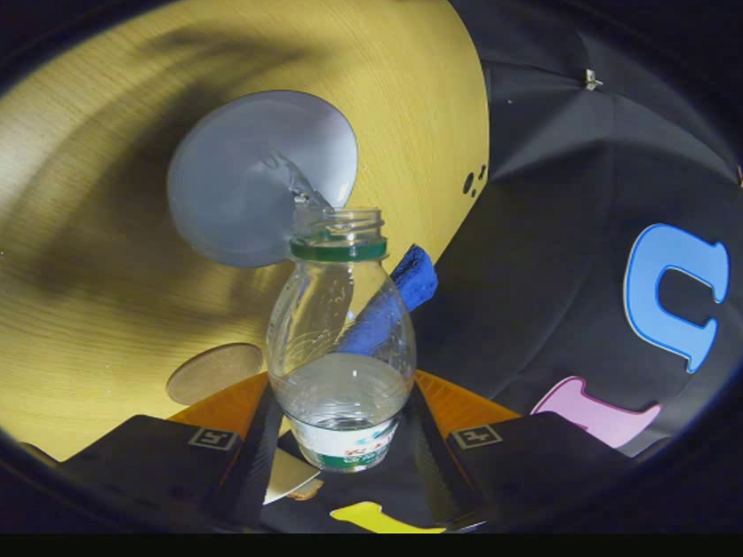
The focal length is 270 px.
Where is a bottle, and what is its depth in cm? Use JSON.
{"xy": [341, 334], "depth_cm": 9.5}
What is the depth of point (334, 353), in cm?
9.5
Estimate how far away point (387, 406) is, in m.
0.103
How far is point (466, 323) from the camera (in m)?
0.430
